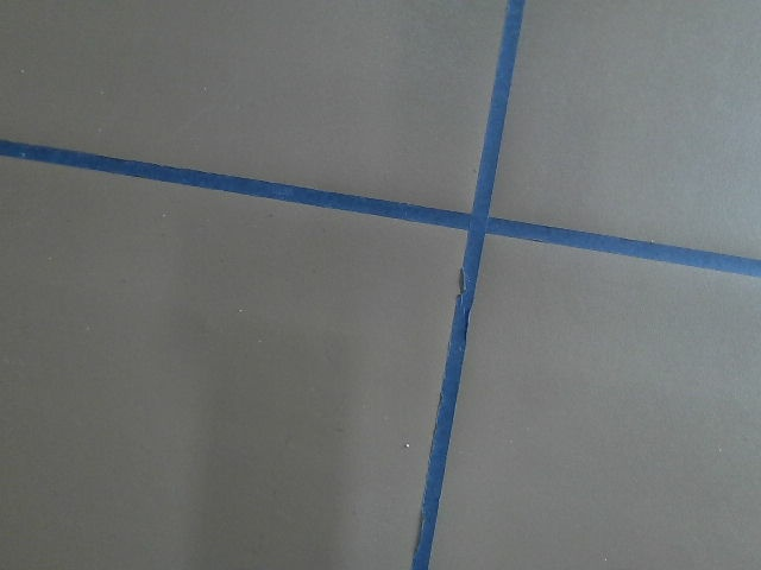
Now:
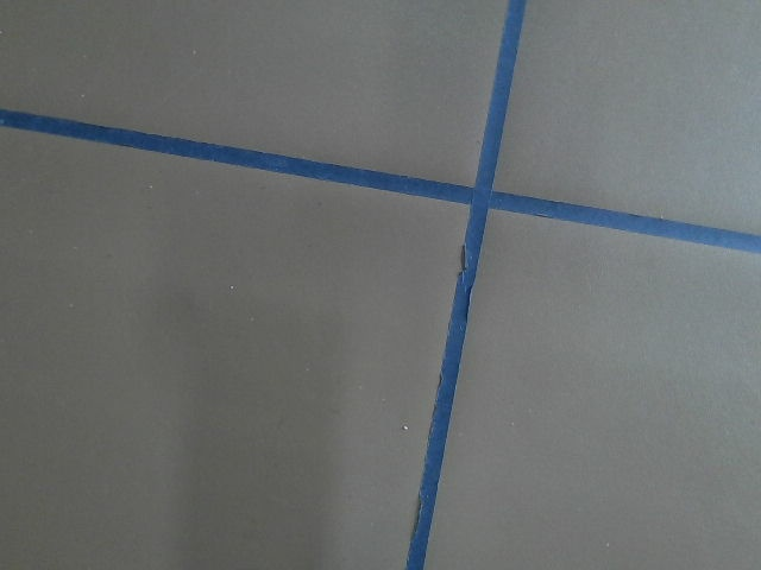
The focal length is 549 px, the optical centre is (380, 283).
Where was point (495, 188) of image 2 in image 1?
[491, 214]
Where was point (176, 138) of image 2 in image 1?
[188, 169]
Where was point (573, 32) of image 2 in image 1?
[564, 66]
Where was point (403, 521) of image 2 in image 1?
[406, 537]
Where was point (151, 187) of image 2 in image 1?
[164, 215]
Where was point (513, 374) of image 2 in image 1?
[510, 393]
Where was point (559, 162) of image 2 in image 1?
[552, 189]
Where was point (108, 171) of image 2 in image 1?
[123, 201]
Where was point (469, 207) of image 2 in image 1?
[466, 232]
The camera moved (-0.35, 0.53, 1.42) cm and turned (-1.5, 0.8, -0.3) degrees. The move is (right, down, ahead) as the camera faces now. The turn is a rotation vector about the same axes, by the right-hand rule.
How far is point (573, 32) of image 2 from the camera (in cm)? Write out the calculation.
Same point in image 1: (564, 66)
Lens distortion: small
Without the rotation = (564, 66) rotated by (1.5, -0.8, 0.3) degrees = (559, 51)
Disparity in y = 51 - 32 = 19 px
Pixels from centre = 51 - 283 = -232 px
Depth = (focal length · move down - pixels from centre · move ahead) / disparity = (549 · 0.53 - (-232) · 1.42) / 19 = (290.97 - (-329.44)) / 19 = 620.41 / 19 = 32.7 cm
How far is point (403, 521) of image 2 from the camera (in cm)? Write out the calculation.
Same point in image 1: (406, 537)
Lens distortion: small
Without the rotation = (406, 537) rotated by (1.5, -0.8, 0.3) degrees = (397, 520)
Disparity in x = 397 - 403 = -6 px, too small to triangulate
Estimated depth ≈ 32.7 cm
